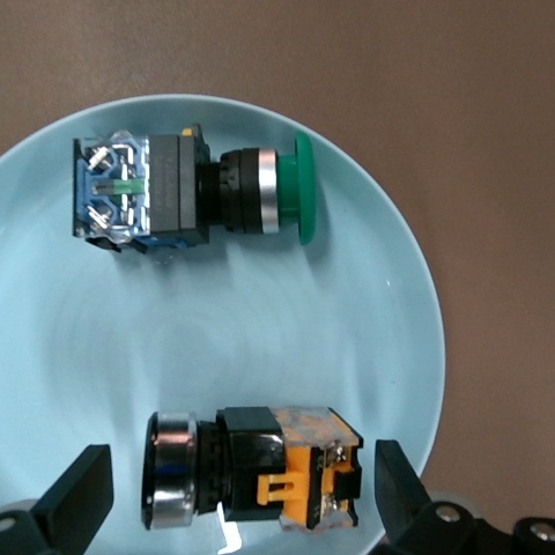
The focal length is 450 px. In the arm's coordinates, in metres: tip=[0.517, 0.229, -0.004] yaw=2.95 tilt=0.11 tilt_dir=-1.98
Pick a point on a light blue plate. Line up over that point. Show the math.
Light blue plate: pixel (45, 341)
Spot straight below the gripper: (246, 451)
Gap right in the image ~ -0.075 m
Gap up in the image ~ 0.041 m
Image right, in the arm's axes = (cos(yaw), sin(yaw)) = (cos(2.95), sin(2.95)) = (-0.982, 0.190)
Image up, in the arm's axes = (-sin(yaw), cos(yaw)) = (-0.190, -0.982)
Move = gap right * image right + gap up * image up = -0.075 * (-0.982, 0.190) + 0.041 * (-0.190, -0.982) = (0.066, -0.055) m
New position = tip + move = (0.517, 0.229) + (0.066, -0.055) = (0.583, 0.174) m
Length of the move = sqrt(0.066**2 + (-0.055)**2) = 0.086 m
Lined up to begin with (within 0.02 m)? 0.086 >= 0.02, so no
